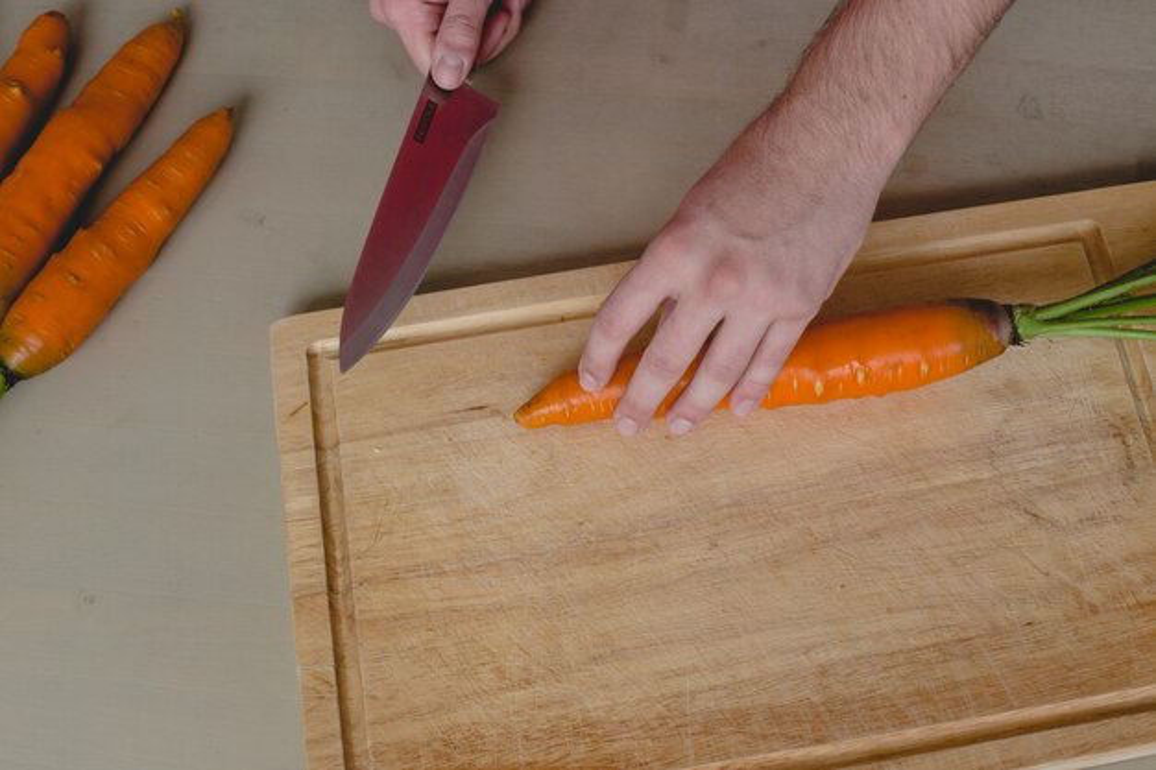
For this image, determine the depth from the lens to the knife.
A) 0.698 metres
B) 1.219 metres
A) 0.698 metres
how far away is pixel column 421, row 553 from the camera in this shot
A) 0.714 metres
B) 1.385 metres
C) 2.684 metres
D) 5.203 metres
A) 0.714 metres
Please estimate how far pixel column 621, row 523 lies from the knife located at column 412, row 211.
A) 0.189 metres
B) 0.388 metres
A) 0.189 metres
